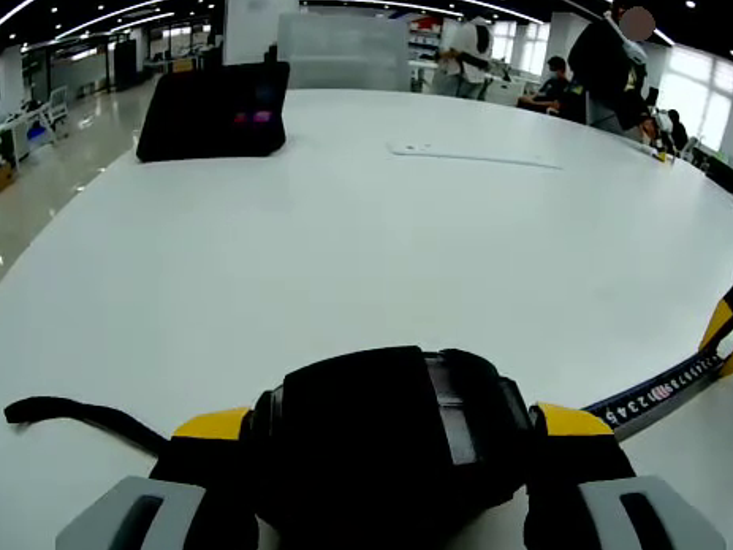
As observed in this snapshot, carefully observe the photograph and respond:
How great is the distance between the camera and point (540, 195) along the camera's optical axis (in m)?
0.38

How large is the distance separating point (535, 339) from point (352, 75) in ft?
3.34

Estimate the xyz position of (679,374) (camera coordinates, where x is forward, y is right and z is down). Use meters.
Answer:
(0.143, 0.207, 0.073)

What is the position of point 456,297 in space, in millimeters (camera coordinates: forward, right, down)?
(224, 62, 16)

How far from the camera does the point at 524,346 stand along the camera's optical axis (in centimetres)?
19.0

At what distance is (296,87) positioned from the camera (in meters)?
0.90

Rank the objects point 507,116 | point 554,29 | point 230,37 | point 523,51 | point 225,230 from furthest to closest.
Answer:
point 523,51 > point 554,29 > point 230,37 > point 507,116 > point 225,230

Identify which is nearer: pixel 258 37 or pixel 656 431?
pixel 656 431

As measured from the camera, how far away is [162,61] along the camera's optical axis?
147.68 inches

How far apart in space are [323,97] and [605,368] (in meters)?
0.84

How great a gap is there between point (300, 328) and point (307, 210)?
0.14m

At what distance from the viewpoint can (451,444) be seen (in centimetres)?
6.9

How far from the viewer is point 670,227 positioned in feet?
1.19

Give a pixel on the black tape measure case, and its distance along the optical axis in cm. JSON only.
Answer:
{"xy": [379, 490], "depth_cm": 6.5}

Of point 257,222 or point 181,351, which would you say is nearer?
point 181,351

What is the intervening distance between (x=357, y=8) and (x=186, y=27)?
3.29 metres

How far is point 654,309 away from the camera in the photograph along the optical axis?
21.6 cm

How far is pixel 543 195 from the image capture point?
38.0 cm
